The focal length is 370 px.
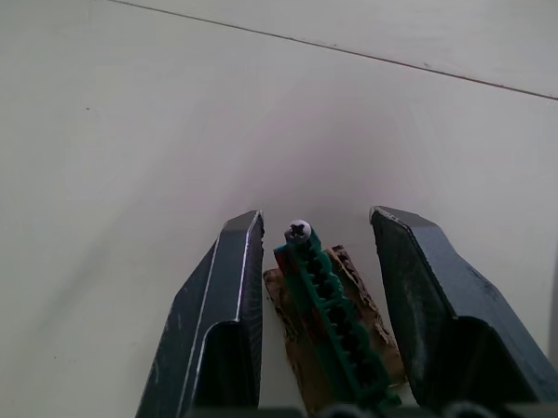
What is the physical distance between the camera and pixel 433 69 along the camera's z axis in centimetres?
14.3

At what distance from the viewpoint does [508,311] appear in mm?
61

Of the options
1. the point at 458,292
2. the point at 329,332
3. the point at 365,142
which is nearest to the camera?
the point at 458,292

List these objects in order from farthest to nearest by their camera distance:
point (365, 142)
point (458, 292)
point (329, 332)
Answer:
point (365, 142)
point (329, 332)
point (458, 292)

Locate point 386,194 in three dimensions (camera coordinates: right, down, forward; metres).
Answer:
(0.033, -0.005, 0.112)

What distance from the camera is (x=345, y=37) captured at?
0.156 meters

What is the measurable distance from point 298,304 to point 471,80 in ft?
0.371

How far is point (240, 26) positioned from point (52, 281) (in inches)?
5.12

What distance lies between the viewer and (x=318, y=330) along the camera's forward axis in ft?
0.290

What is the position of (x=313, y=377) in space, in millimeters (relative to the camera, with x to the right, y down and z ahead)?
(8, 42, 90)

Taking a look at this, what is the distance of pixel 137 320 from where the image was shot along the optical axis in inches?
3.83

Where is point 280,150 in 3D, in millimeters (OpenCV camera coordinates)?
(1, -20, 124)

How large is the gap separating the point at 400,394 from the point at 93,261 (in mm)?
92

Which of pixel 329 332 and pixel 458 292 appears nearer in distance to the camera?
pixel 458 292

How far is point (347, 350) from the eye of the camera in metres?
0.084

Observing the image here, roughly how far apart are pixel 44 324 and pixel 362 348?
0.086 m

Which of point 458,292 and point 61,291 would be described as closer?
point 458,292

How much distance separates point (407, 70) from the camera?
14.3cm

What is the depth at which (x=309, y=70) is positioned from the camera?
0.480 feet

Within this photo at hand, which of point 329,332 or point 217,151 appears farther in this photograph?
point 217,151

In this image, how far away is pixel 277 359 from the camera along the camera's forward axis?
97 mm

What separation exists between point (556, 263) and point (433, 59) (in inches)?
3.53

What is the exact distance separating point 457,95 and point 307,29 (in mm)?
71
